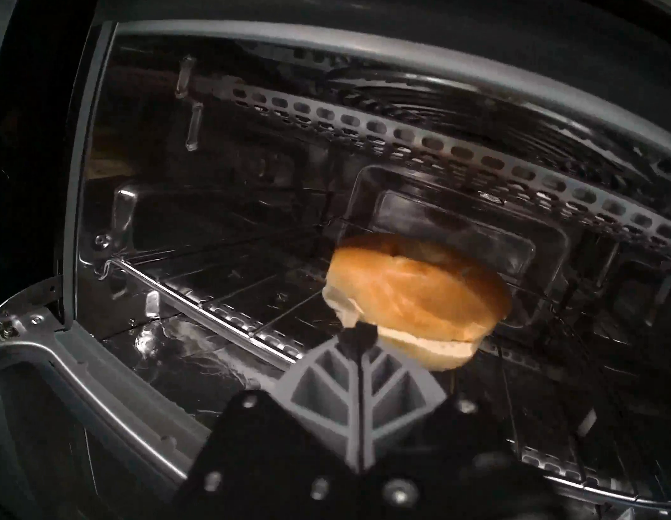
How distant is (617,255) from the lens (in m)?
0.237

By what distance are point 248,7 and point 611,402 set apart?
11.69 inches

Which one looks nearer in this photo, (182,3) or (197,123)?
(182,3)

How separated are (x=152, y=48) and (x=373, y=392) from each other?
167 mm

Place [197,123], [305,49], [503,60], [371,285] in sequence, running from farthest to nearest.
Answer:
[197,123] → [371,285] → [305,49] → [503,60]

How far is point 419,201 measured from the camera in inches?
14.57

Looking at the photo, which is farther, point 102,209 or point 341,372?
point 102,209

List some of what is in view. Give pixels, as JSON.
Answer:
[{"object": "wire rack", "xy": [227, 295]}, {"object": "foil-lined tray", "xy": [200, 344]}]

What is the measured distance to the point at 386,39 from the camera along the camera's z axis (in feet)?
0.239

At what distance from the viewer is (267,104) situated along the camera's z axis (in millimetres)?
163

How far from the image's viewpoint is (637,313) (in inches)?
7.33

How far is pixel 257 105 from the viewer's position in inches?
6.56

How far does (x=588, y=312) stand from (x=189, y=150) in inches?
14.60

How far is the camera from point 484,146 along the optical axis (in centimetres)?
12.4

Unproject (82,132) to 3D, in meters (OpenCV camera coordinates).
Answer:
(-0.119, -0.059, 0.127)

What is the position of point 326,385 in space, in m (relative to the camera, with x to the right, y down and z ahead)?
(-0.003, 0.034, 0.082)

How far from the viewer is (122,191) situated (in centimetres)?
15.5

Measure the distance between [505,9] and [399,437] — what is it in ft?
0.330
